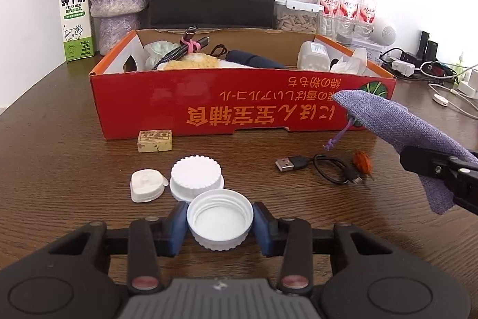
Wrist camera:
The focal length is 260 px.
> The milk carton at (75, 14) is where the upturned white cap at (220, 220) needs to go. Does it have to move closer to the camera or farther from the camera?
farther
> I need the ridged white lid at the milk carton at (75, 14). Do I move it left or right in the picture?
left
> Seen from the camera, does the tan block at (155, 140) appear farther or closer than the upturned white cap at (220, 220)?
farther
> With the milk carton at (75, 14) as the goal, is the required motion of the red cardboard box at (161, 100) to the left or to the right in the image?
left
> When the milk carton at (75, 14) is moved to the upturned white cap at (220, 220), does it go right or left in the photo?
right
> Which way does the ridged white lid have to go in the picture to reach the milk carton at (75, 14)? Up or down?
up
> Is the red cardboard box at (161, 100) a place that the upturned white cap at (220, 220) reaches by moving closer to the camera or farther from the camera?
farther
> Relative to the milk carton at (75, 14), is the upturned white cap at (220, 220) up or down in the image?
down
